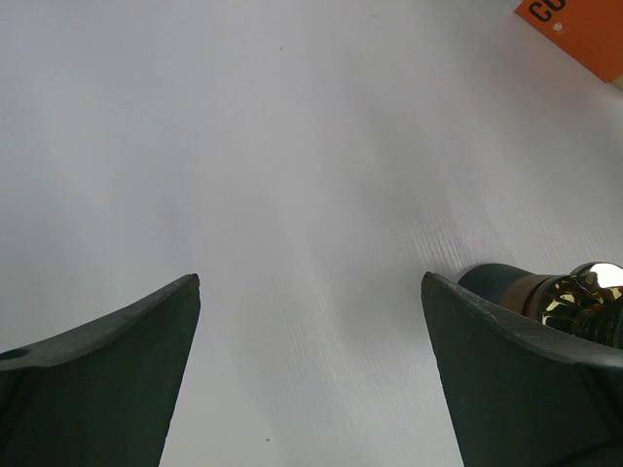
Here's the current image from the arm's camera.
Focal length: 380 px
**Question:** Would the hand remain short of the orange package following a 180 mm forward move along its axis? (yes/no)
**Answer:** yes

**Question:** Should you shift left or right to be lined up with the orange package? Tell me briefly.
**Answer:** Right!

